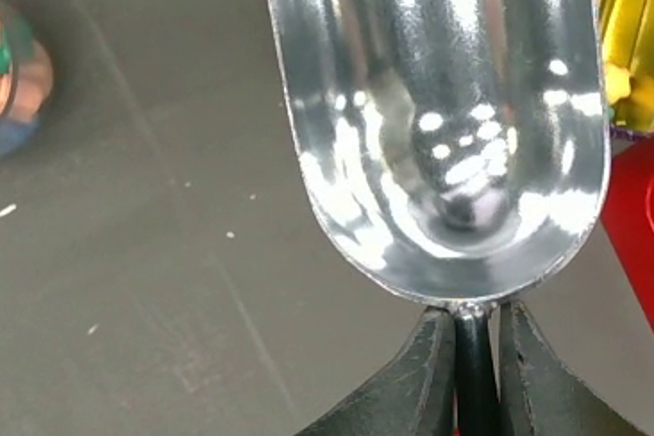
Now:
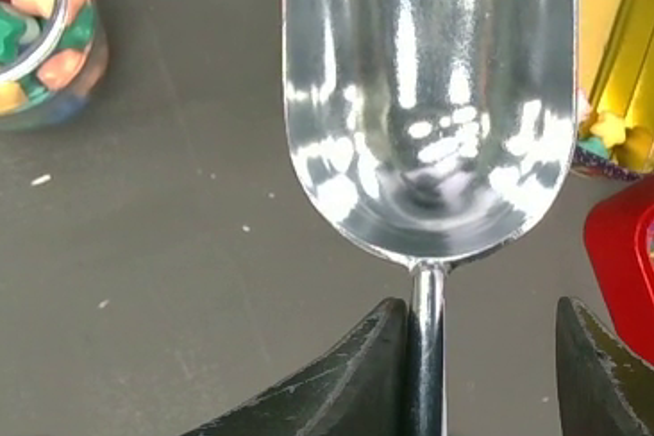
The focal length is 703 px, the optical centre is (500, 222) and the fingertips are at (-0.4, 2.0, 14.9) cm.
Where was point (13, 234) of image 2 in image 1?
out of view
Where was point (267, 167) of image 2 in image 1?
[245, 168]
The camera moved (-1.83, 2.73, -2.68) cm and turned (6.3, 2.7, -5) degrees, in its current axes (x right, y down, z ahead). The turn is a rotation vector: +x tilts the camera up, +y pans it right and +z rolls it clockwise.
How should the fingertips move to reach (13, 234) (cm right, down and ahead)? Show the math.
Match in image 1: out of view, so can't triangulate
Estimated depth ~ 30.9 cm
Right of the camera ~ -21.7 cm
Down from the camera ~ 0.6 cm
From the fingertips = (right, down, depth) - fingertips = (-21.7, 0.6, 30.9) - (-0.4, 2.0, 14.9) = (-21.3, -1.4, 16.0) cm
Between the fingers? no
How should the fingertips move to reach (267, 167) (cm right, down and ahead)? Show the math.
Match in image 1: (245, 168)
Lens distortion: small
Without the rotation = (245, 168) rotated by (-6.3, -2.7, 5) degrees = (210, 221)
Parallax in x = 210 - 267 = -57 px
Pixels from centre = 210 - 500 = -290 px
Depth = (focal length * move right - pixels from centre * move ahead) / parallax = (703 * (-1.83) - (-290) * (-2.68)) / (-57) = (-1286.49 - 777.2) / (-57) = -2063.69 / (-57) = 36.2 cm
Right of the camera = (x - centre x) * depth / focal length = (267 - 500) * 36.2 / 703 = -12.0 cm
Down from the camera = (y - centre y) * depth / focal length = (167 - 222) * 36.2 / 703 = -2.8 cm
From the fingertips = (right, down, depth) - fingertips = (-12.0, -2.8, 36.2) - (-0.4, 2.0, 14.9) = (-11.6, -4.8, 21.3) cm
Between the fingers? no
